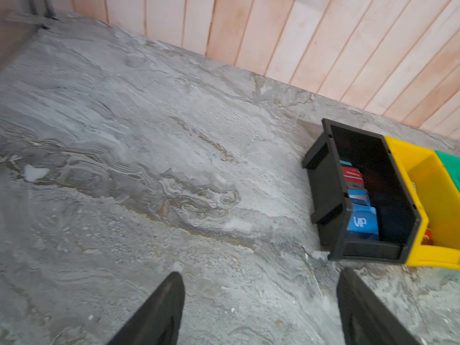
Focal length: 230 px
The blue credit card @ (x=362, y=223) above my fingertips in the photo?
Yes.
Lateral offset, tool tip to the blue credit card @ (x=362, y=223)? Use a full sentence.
To line the gripper up with the blue credit card @ (x=362, y=223), it needs to move 15.6 centimetres right.
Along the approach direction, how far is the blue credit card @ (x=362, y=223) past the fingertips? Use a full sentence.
For the fingertips to be even with the blue credit card @ (x=362, y=223), the arm must advance 19.3 centimetres.
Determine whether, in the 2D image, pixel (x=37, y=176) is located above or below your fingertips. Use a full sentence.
In the 2D image, pixel (x=37, y=176) is above the fingertips.
